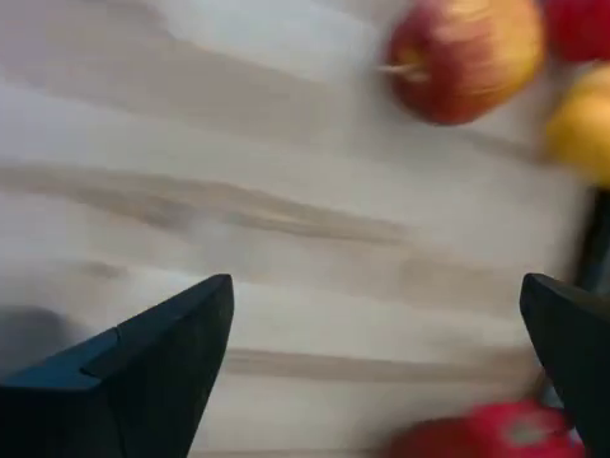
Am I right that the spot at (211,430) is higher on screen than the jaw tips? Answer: no
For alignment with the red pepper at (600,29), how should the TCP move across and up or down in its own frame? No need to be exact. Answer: right by 14 cm, up by 8 cm
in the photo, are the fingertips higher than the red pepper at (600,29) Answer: no
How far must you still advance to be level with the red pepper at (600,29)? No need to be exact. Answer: 18 cm
